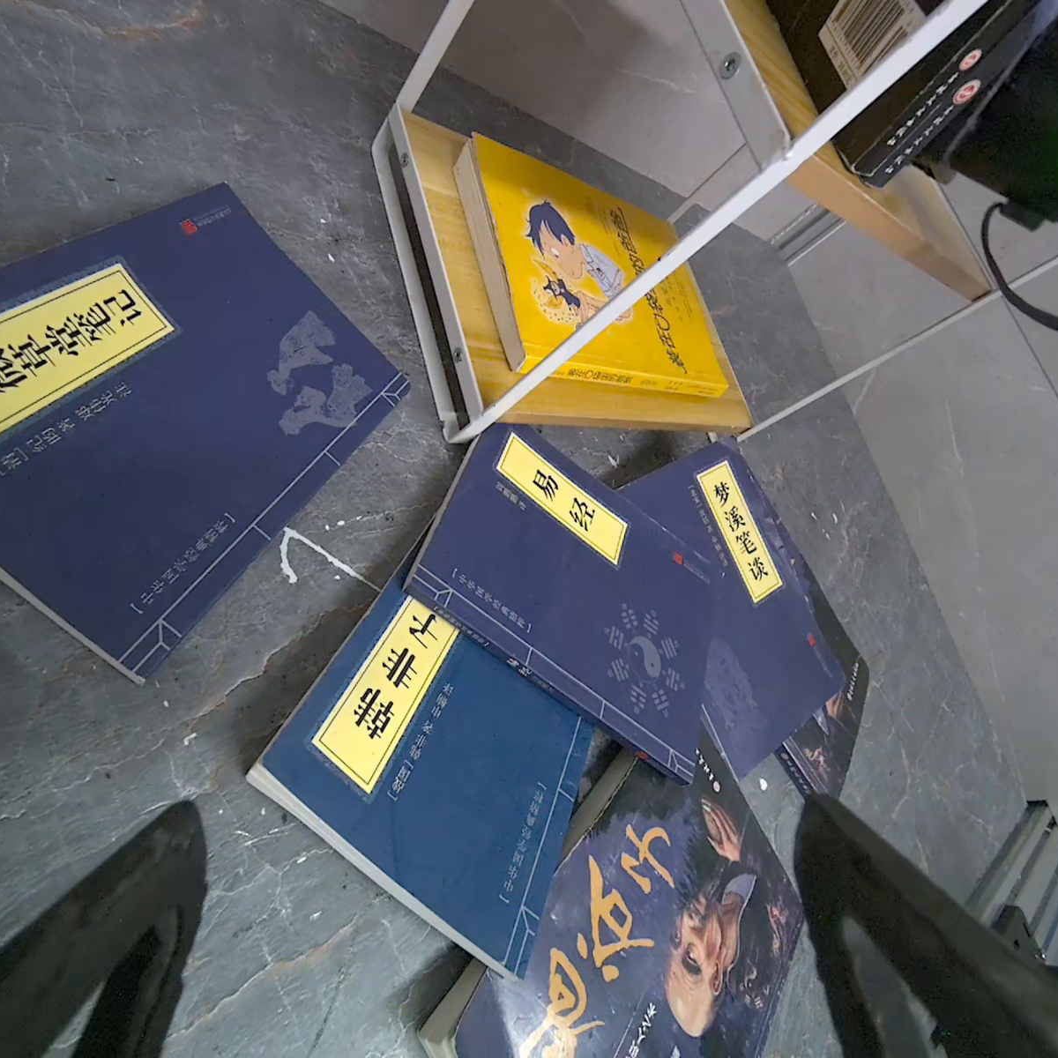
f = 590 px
Scanning the image like a line of Arabic text, which would you come to first, the top navy book at 121,398 or the blue book at 427,758? Answer: The blue book.
The blue book at 427,758 is not as close as the top navy book at 121,398 to which side edge of the photo, right or left? Answer: Left.
With +z pointing forward from the camera, does the yellow cartoon-cover book at 562,240 have the greater z coordinate compared with the top navy book at 121,398? Answer: Yes.
Towing the yellow cartoon-cover book at 562,240 and the blue book at 427,758 away from the lens together, is the blue book at 427,758 the trailing one? Answer: Yes.
